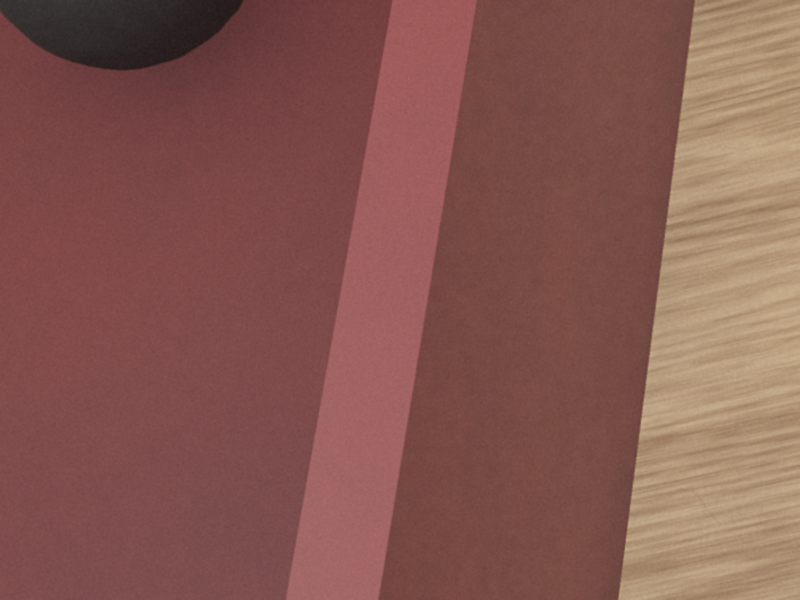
Using depth, how far is pixel (308, 399) from pixel (250, 28)?
roughly 9.5 cm
Camera distance of pixel (558, 289)?
roughly 38.5 cm
Camera-to-pixel (250, 28) range?
roughly 52.6 cm
how far away is pixel (261, 179) from the camera in this shot
roughly 51.1 cm
Give me the depth of pixel (5, 292).
roughly 51.6 cm
Please tell me the depth of pixel (177, 485) as seen from the camera.
roughly 48.8 cm
